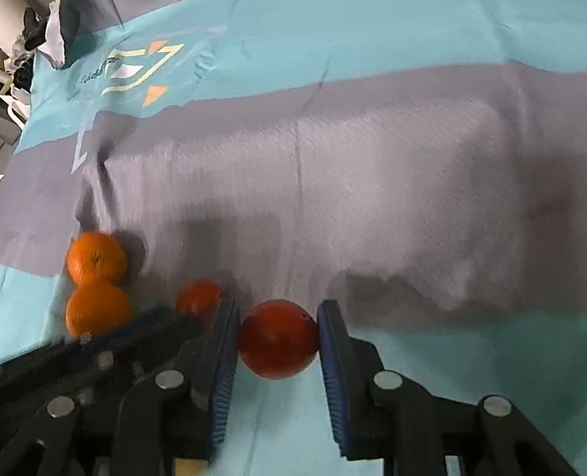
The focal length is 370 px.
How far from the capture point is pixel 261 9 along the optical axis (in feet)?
1.04

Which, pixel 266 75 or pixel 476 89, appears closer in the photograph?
pixel 476 89

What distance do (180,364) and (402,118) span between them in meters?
0.15

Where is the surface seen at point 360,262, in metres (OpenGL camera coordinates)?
(0.033, -0.012, -0.177)

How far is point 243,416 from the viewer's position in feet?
0.56

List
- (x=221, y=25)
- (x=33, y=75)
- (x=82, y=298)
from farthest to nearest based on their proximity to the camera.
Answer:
(x=33, y=75) → (x=221, y=25) → (x=82, y=298)

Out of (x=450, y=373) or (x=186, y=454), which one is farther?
(x=450, y=373)

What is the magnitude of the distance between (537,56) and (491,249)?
0.502 ft

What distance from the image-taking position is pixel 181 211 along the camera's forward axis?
8.94 inches

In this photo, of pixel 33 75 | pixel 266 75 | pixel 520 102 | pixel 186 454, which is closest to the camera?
pixel 186 454

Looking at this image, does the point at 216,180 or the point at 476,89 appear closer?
the point at 476,89

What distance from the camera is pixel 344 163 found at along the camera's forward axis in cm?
18.5

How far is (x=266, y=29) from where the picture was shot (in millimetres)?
296

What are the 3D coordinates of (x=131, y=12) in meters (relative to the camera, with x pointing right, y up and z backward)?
(-0.247, 0.344, -0.441)

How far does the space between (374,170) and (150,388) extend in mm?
144

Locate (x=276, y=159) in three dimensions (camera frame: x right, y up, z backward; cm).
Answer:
(-0.9, 4.4, -20.0)

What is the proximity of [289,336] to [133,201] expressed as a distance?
7.03 inches

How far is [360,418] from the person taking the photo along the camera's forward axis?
73 mm

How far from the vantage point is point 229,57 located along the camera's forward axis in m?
0.30

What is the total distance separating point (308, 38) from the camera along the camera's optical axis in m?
0.27

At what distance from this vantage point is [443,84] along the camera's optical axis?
0.18m

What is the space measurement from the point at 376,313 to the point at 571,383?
0.10 meters

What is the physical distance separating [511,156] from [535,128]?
2.8 centimetres
